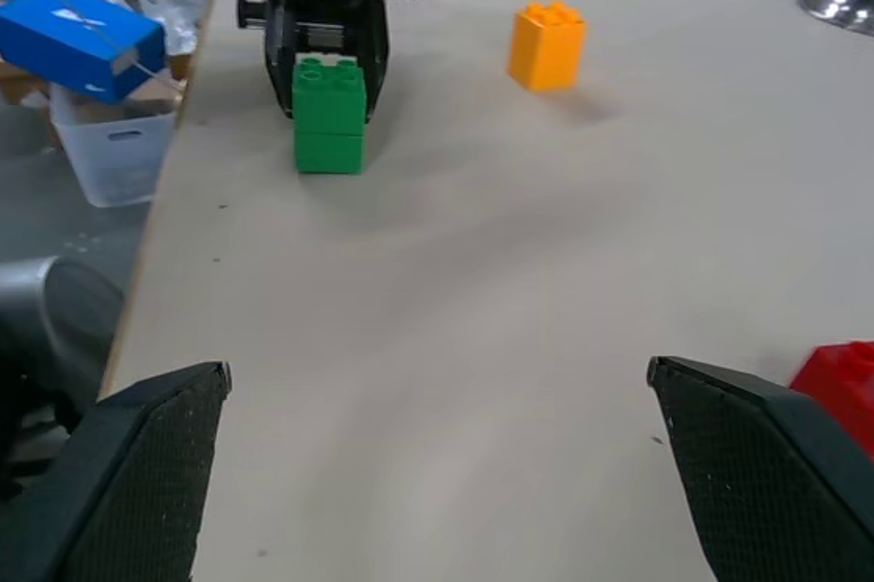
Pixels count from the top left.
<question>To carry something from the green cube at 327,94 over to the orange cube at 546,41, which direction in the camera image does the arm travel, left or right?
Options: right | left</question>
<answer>right</answer>
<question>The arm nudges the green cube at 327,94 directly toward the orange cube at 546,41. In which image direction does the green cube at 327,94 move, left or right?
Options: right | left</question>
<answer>right</answer>
